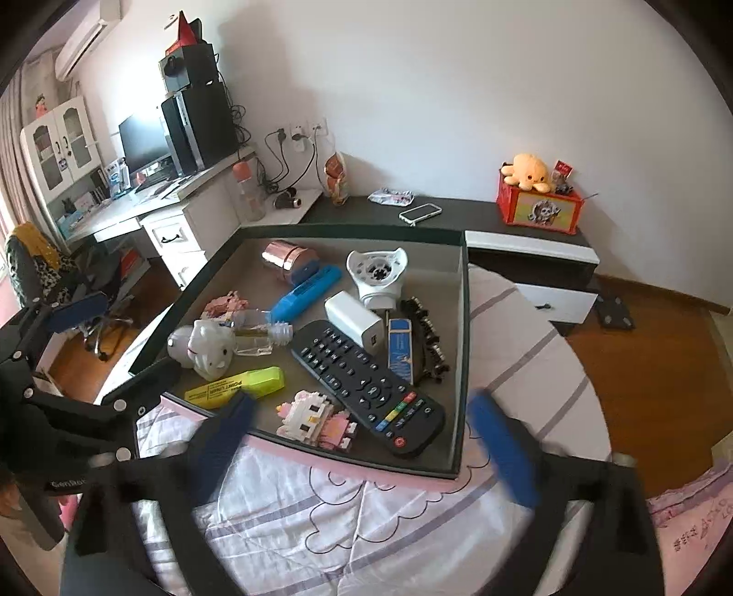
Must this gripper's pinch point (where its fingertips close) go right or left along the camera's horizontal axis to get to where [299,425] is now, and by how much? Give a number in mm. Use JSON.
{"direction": "left", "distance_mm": 42}

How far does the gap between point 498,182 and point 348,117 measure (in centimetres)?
69.1

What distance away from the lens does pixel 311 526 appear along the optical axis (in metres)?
0.153

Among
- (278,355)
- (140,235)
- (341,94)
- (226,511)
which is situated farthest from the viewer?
(140,235)

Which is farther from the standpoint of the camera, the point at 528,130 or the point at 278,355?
the point at 528,130

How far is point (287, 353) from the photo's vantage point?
9.86 inches

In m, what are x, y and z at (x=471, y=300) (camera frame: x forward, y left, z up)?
(0.274, -0.114, 0.014)

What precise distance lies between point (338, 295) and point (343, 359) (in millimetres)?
57

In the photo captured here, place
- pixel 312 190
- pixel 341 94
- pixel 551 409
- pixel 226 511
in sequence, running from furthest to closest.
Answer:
pixel 312 190
pixel 341 94
pixel 551 409
pixel 226 511

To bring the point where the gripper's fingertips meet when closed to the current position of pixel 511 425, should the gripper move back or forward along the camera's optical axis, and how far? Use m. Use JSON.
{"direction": "back", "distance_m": 0.051}

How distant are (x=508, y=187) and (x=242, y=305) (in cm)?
99.4

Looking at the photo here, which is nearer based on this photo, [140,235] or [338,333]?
[338,333]

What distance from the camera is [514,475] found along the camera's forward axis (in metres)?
0.065

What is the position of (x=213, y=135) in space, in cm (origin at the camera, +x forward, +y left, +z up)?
(87.1, 60.2, 73.3)

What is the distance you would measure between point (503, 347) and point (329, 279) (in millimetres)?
193

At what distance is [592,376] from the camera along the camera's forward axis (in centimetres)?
86.1

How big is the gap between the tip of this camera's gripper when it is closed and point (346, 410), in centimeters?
7.6

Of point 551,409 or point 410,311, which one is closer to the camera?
point 551,409

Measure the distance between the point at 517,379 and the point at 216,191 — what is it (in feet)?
3.753

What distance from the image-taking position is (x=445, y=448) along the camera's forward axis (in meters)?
0.174

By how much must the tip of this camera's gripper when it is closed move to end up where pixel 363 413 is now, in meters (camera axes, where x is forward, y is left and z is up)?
(0.054, -0.001, -0.031)

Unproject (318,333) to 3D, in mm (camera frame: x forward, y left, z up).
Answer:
(247, 37, -17)

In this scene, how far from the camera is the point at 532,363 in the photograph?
0.705 ft

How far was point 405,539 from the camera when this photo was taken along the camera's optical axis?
14.0 cm

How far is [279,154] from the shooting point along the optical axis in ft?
3.659

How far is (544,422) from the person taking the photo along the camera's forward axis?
17.7cm

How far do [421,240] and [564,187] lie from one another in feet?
3.345
